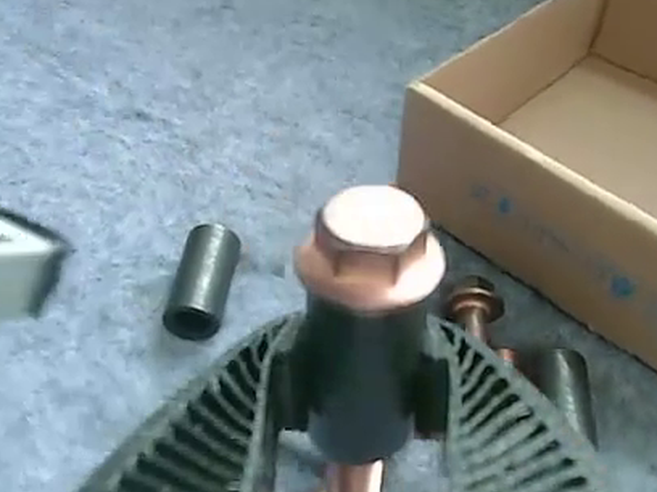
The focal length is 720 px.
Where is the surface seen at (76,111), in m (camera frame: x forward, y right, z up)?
(0.310, -0.103, 0.056)

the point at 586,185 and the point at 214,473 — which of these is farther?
the point at 586,185

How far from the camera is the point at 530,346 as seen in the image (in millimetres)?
229

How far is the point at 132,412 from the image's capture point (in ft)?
0.716

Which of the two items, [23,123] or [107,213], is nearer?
[107,213]

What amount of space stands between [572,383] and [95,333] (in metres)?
0.145

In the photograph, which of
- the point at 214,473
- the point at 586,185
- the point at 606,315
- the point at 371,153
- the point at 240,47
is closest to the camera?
the point at 214,473

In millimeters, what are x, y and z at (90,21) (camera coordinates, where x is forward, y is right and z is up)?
(356, -113, 108)

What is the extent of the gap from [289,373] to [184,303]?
11.8 cm

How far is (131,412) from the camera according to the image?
21.8 centimetres

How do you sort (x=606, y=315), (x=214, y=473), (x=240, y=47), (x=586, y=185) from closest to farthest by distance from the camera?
1. (x=214, y=473)
2. (x=586, y=185)
3. (x=606, y=315)
4. (x=240, y=47)

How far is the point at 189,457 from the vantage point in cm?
9.2

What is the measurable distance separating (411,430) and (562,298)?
12.9 cm

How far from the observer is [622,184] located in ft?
0.901

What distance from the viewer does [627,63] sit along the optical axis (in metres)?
0.324

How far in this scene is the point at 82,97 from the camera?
317mm

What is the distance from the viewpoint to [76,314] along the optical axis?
0.793 feet

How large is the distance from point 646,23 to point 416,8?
116 mm

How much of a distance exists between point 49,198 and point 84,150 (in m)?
0.027

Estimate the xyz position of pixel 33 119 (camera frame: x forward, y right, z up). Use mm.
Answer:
(306, -119, 52)

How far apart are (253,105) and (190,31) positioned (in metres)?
0.067

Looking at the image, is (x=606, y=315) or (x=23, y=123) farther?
(x=23, y=123)

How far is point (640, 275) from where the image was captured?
0.654ft
